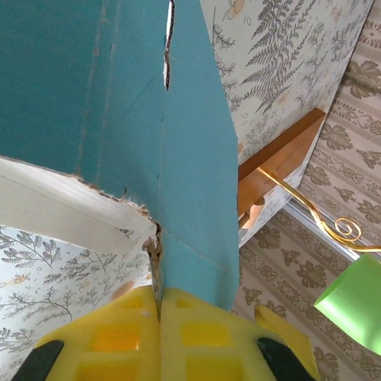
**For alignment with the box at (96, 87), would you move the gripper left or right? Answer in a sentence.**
Relative to the gripper, the box at (96, 87) is on the left.

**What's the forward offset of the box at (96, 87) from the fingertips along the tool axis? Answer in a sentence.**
Depth-wise, along the approach, the box at (96, 87) lies in front of the fingers by 0.5 in.

